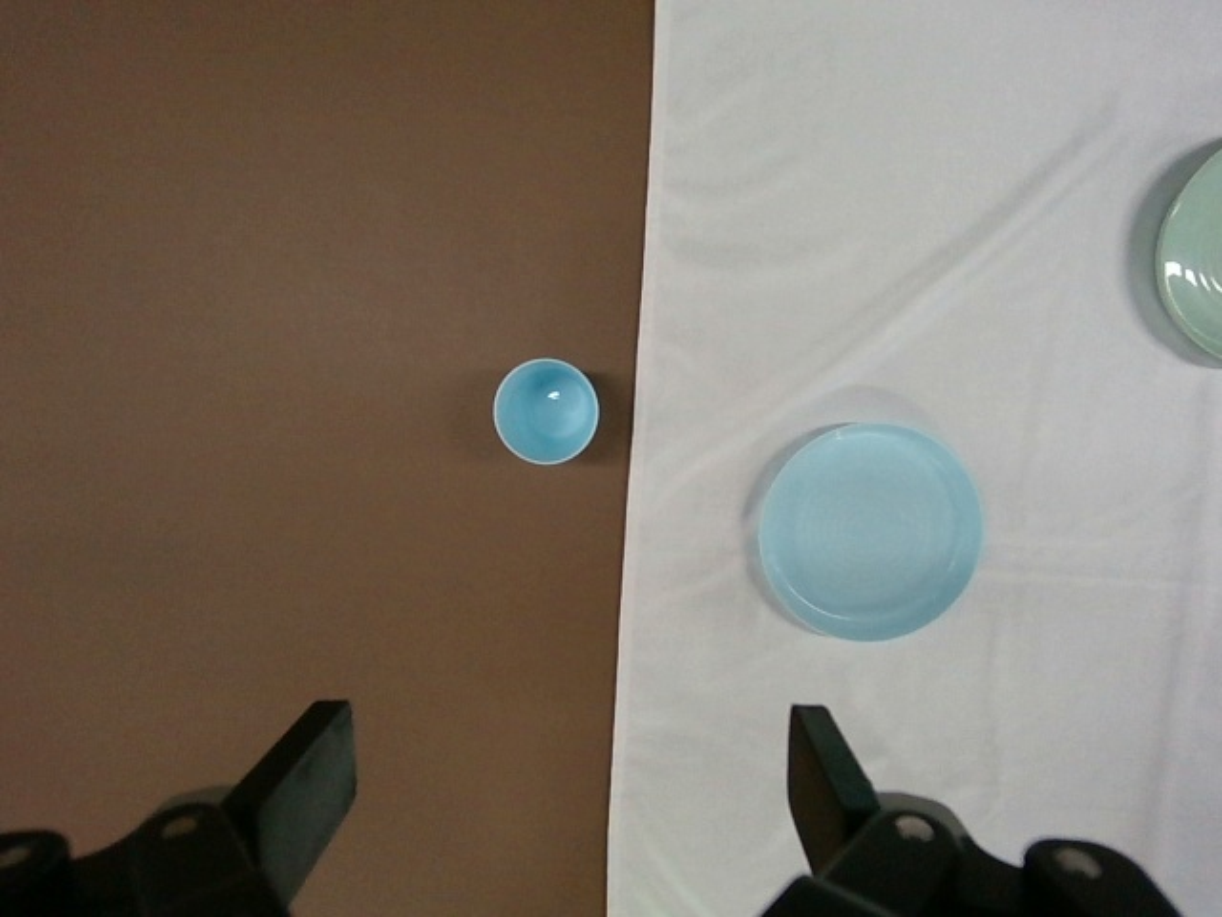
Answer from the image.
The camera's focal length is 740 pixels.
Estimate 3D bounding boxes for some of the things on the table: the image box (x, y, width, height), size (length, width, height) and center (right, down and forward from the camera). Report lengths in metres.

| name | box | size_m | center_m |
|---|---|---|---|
| small blue bowl | [493, 357, 107, 107] | [0.082, 0.079, 0.031] | [-0.052, -0.038, 0.606] |

